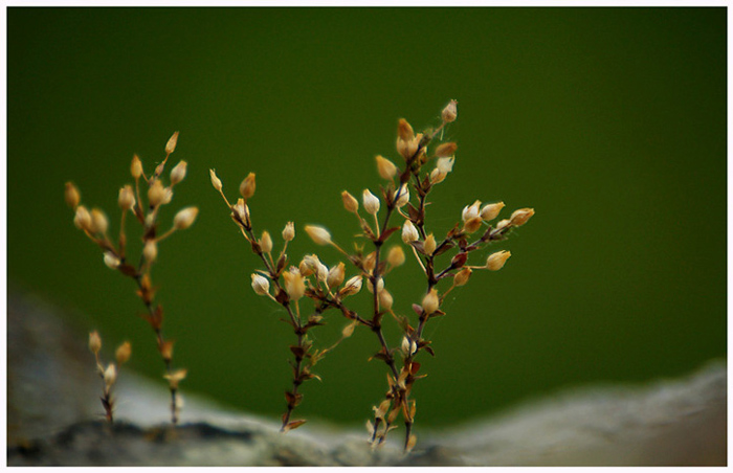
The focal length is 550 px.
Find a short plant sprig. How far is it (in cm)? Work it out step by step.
Position in the image: (149, 245)
Edges: (132, 159), (174, 423)
Size in the image = sqrt((174 - 132)**2 + (423 - 159)**2) = 267 px
True size ~ 6.0 cm
Distance = focal length * true size / size in the image = 550 * 6.0 / 267 = 12.4 cm
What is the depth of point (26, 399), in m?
0.183
